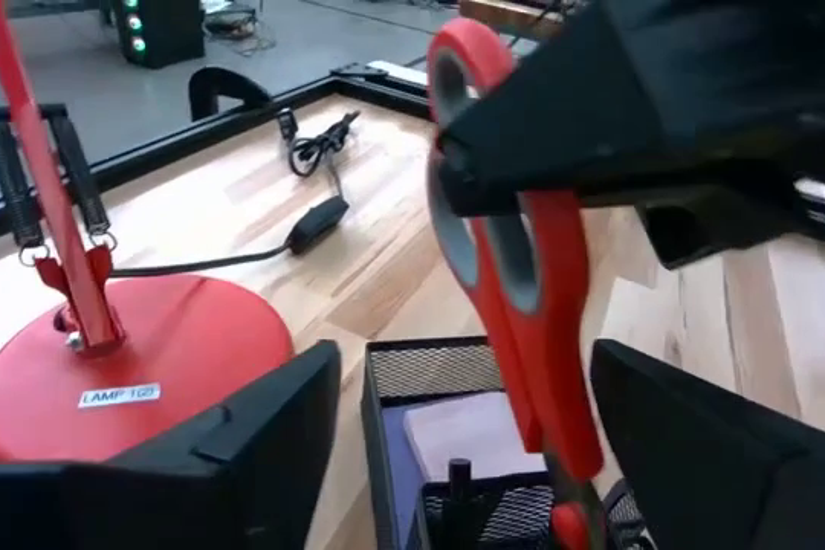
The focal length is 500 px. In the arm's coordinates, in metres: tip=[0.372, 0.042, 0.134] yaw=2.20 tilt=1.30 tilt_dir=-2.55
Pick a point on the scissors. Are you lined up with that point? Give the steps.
Scissors: at (515, 257)
Spot straight below the gripper: (475, 365)
Error right in the image ≈ 0.005 m
Error up in the image ≈ 0.006 m
Image right, in the arm's axes = (cos(yaw), sin(yaw)) = (cos(2.20), sin(2.20)) = (-0.589, 0.808)
Image up, in the arm's axes = (-sin(yaw), cos(yaw)) = (-0.808, -0.589)
Move = error right × image right + error up × image up = 0.005 × (-0.589, 0.808) + 0.006 × (-0.808, -0.589) = (-0.008, 0.001) m
Goal = tip + move = (0.372, 0.042) + (-0.008, 0.001) = (0.364, 0.043) m
Length of the move = √((-0.008)² + 0.001²) = 0.008 m
Lined up (within 0.02 m)? 0.008 < 0.02, so yes
